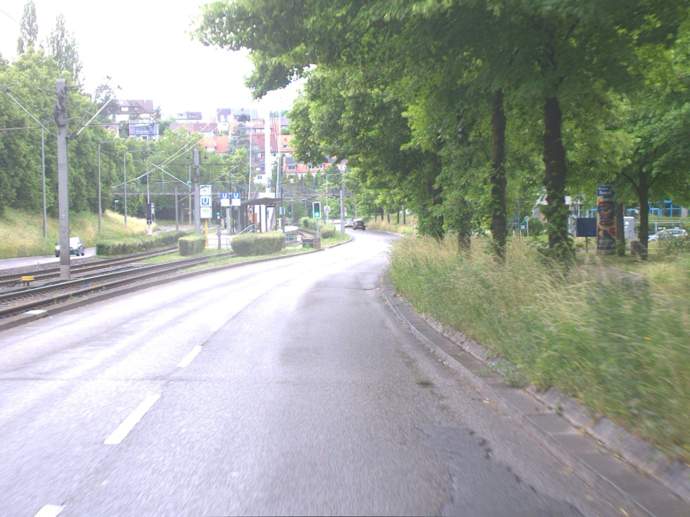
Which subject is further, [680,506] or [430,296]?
[430,296]

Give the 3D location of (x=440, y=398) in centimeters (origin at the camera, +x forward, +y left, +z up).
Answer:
(1462, -95, -138)

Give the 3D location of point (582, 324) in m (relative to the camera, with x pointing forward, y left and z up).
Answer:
(12.59, -2.02, -0.55)

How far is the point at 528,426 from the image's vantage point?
12.2 metres

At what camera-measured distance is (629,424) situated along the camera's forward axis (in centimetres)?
1031

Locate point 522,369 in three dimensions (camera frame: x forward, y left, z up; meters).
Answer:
(14.76, -1.76, -1.11)

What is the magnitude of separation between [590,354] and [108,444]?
4.02m

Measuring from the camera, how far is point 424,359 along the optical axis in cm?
1892

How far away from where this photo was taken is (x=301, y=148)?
54.4 meters

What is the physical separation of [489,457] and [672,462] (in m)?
2.17

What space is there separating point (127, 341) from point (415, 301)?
12391 mm

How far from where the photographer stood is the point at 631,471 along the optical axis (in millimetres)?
9370

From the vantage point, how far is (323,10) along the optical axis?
1951cm

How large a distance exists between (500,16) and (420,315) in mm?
10323

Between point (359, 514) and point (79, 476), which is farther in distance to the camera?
point (79, 476)

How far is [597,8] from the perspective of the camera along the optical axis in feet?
54.7

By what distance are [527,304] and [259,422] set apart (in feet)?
16.2

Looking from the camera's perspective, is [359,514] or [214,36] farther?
[214,36]

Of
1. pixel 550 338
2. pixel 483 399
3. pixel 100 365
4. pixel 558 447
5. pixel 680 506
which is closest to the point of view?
pixel 680 506

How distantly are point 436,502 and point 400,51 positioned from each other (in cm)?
1293

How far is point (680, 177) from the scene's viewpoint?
204ft

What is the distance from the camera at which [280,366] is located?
1756 centimetres

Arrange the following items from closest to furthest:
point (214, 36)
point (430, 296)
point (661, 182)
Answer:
point (214, 36)
point (430, 296)
point (661, 182)
